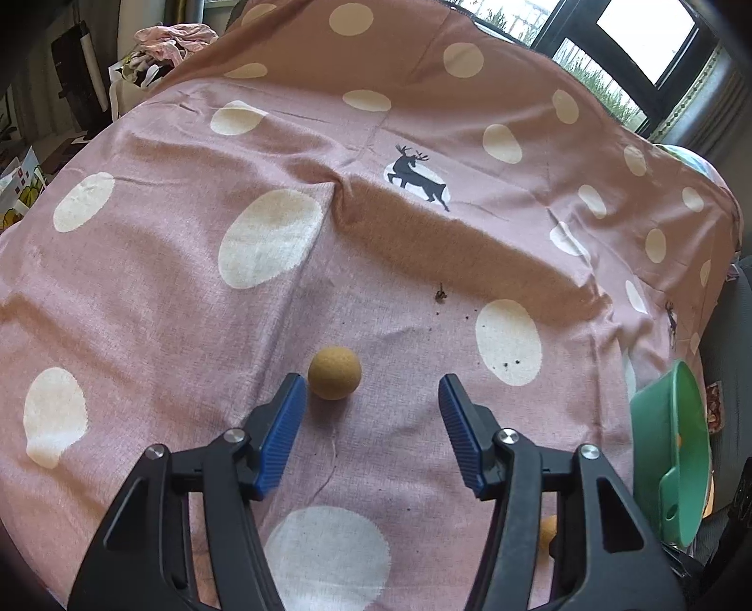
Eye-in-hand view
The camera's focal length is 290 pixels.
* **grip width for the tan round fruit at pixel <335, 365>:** 2.5 centimeters.
